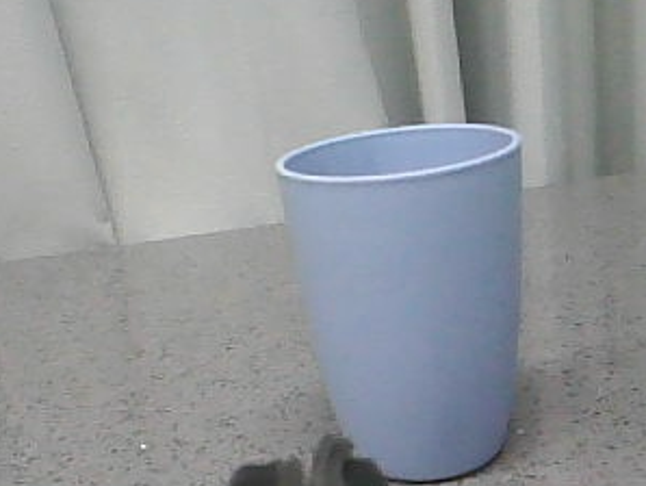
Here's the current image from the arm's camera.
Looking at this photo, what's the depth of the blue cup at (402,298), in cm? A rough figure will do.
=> 31 cm or so.
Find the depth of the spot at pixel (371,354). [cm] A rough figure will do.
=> Close to 33 cm.
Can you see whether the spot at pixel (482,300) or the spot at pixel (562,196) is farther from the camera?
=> The spot at pixel (562,196), it's more distant.
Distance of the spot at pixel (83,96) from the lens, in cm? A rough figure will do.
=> The spot at pixel (83,96) sits about 67 cm away.
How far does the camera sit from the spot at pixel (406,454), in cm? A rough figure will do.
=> Its depth is about 34 cm.
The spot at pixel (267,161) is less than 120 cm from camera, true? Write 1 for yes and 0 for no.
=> 1
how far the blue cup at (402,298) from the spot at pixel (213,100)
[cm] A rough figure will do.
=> That's roughly 39 cm.
